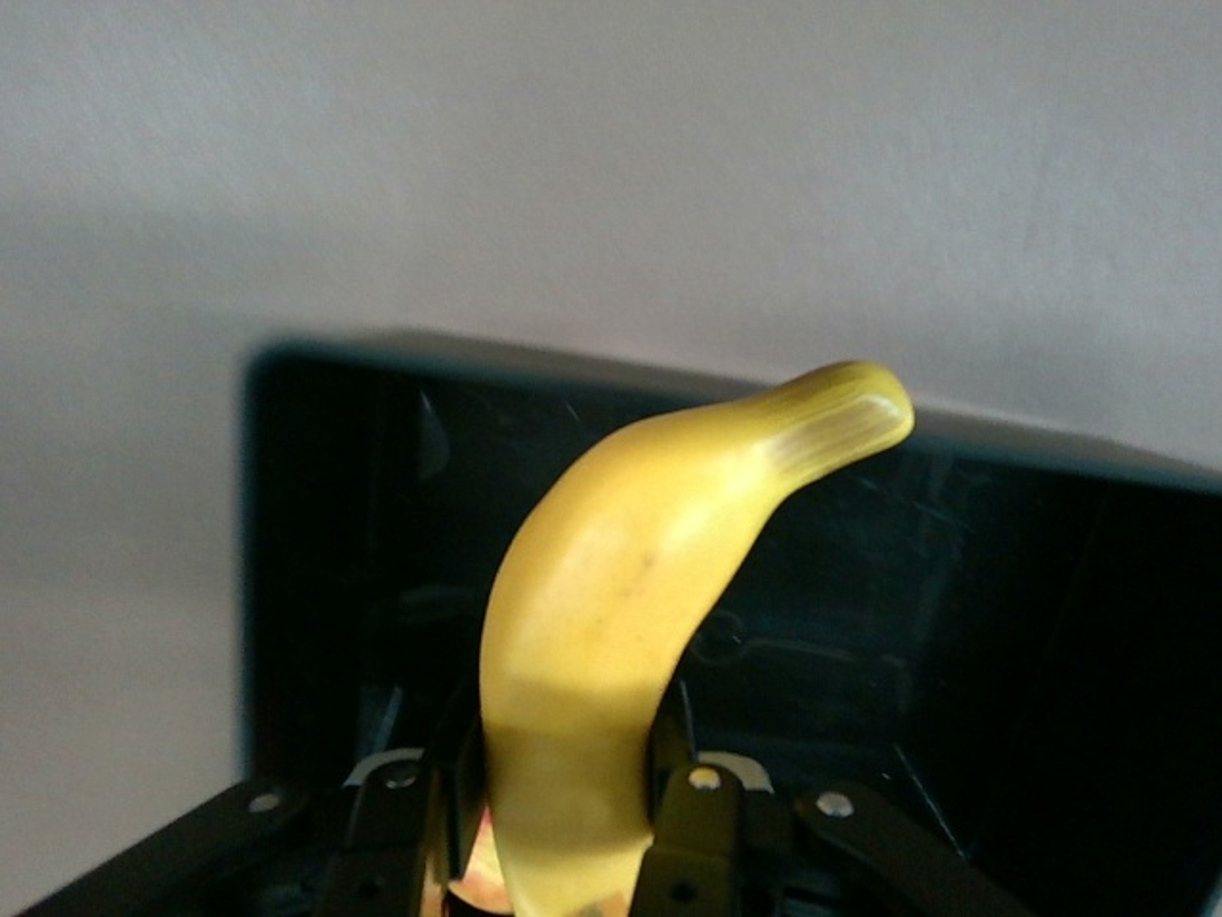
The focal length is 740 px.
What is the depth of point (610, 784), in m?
0.129
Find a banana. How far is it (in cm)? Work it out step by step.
Position in the image: (631, 549)
Endpoints: (497, 847), (768, 390)
Size in the image = √((768 - 497)² + (847 - 390)²) = 531 px
Physical size ≈ 9.6 cm
Depth = focal length · physical size / size in the image = 740 · 9.6 / 531 = 13.4 cm
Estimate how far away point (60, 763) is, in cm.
33.8
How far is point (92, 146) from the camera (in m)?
0.262
